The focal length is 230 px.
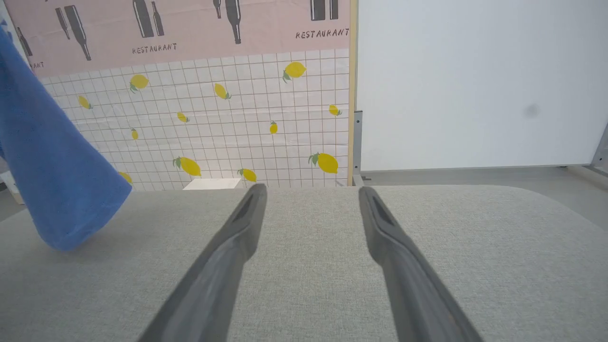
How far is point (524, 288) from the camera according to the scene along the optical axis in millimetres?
216

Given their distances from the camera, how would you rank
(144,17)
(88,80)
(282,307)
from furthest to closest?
(88,80), (144,17), (282,307)

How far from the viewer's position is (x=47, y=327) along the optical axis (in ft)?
0.667

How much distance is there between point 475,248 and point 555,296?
77mm

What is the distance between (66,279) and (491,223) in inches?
20.91

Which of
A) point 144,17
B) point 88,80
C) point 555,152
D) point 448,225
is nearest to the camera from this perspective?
point 448,225

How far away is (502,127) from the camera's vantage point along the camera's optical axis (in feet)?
2.943

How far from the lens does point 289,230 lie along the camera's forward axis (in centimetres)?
31.6

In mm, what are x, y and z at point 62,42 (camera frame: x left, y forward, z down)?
(819, 755, -441)

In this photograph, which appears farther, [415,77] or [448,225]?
[415,77]

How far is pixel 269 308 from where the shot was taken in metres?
0.216

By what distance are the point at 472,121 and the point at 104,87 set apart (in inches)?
54.57

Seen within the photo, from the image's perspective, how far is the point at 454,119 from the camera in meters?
0.906

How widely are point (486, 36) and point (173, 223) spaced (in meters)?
1.084

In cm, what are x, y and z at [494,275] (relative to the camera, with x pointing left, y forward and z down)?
(-19.9, 23.2, 10.8)

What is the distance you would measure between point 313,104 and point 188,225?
56.3cm

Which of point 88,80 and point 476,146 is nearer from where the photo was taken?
point 88,80

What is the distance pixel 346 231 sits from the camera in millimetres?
309

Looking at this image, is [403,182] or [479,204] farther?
[403,182]

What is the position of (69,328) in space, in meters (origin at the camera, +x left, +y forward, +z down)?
(0.215, 0.203, 0.147)

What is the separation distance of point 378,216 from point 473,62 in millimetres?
1020

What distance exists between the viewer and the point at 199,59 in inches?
29.38

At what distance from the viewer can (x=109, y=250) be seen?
299mm
